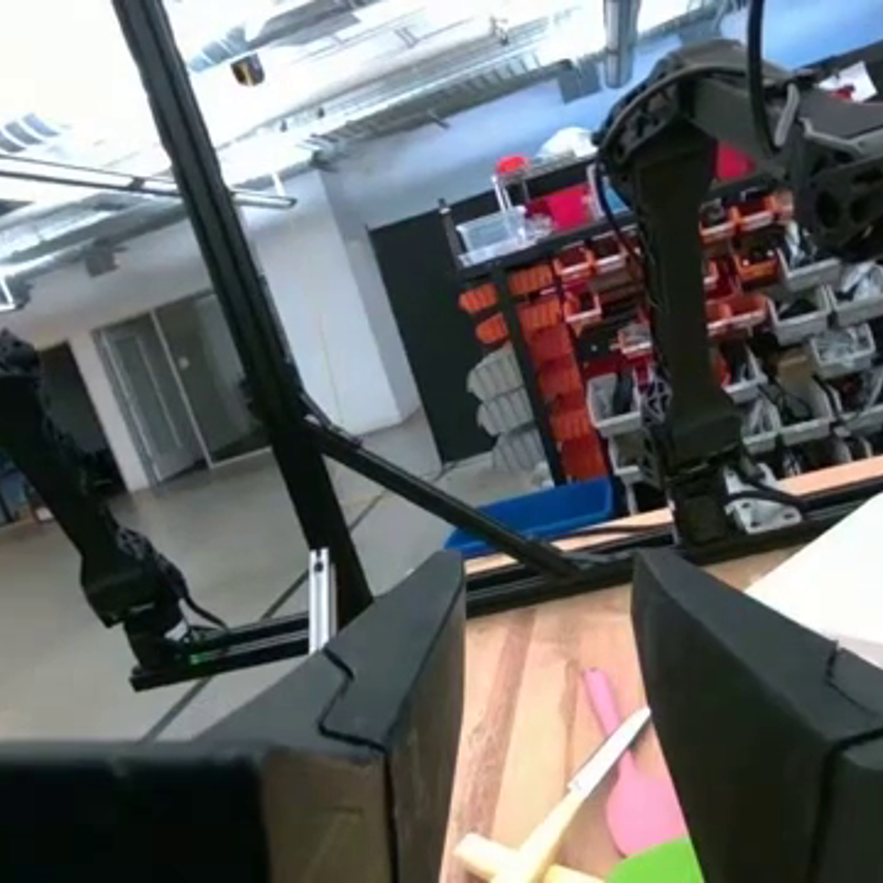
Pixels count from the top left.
Give the along-axis distance from the fingertip plane to the metal knife blade seen at (594, 771).
A: 0.285 m
B: 0.477 m
C: 0.797 m
D: 1.334 m
=> A
The metal knife blade seen at (594, 771) on the left side of the tool?
A: No
B: Yes
=> A
From where this photo was taken, how far away is the pink spatula seen at (643, 800)?
A: 0.450 m
B: 0.165 m
C: 0.743 m
D: 0.272 m
=> A
